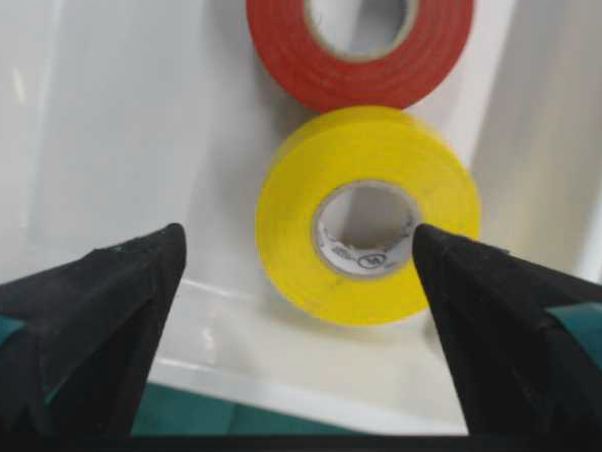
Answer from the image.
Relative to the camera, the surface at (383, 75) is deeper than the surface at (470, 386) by 8 centimeters.
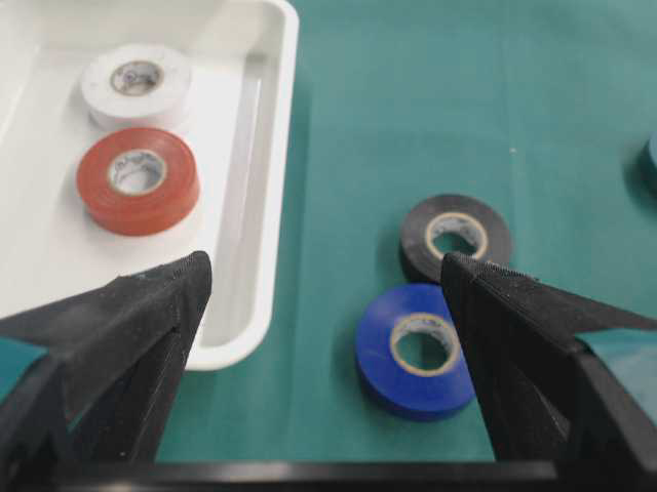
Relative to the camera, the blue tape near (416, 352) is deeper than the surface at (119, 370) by 26 centimeters.
